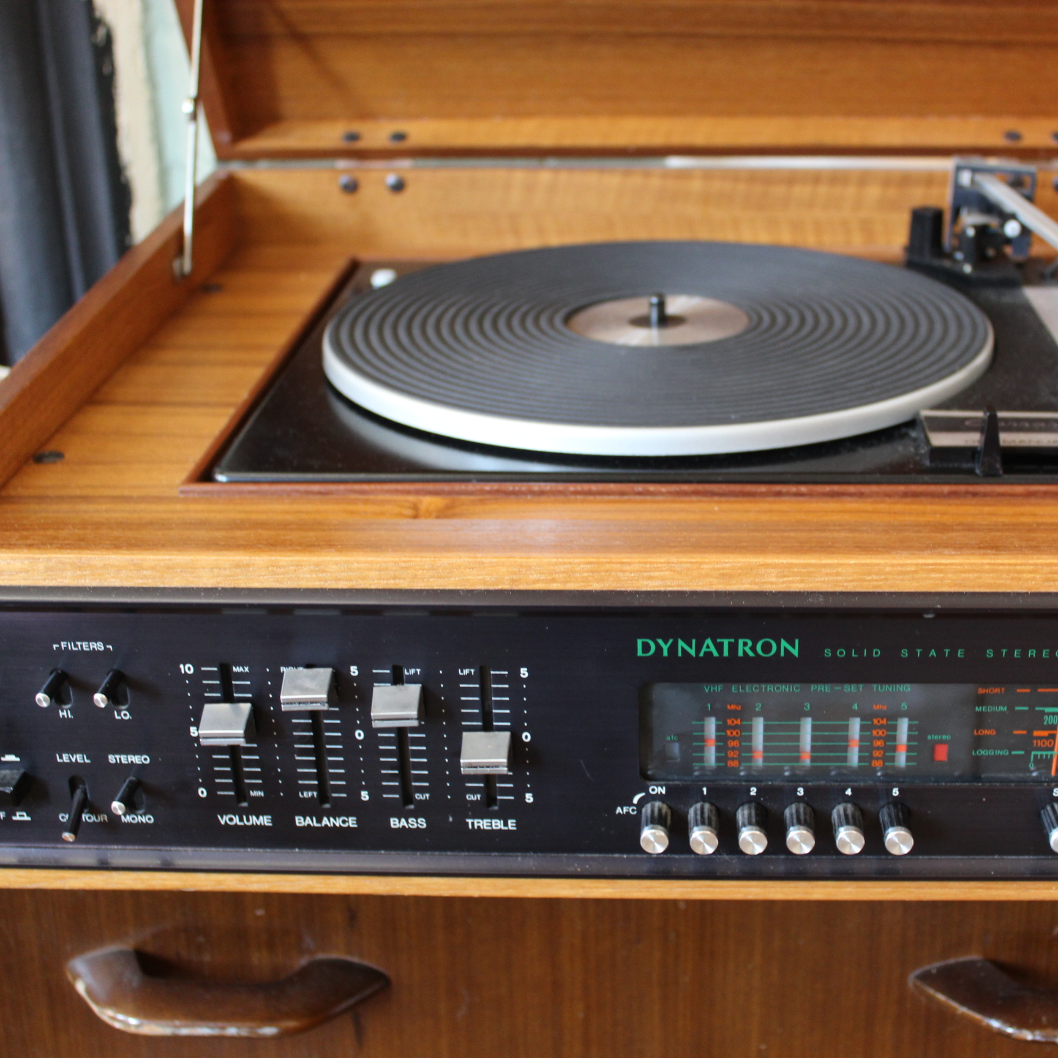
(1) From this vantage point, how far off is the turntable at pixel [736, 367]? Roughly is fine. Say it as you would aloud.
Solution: Seventy-eight centimetres
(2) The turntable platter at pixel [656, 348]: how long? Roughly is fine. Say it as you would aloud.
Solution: Twenty-six centimetres
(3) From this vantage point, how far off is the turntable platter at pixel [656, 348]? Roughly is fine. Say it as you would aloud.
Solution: Eighty centimetres
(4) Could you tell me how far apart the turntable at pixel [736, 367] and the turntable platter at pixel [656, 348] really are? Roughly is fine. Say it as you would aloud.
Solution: Four centimetres
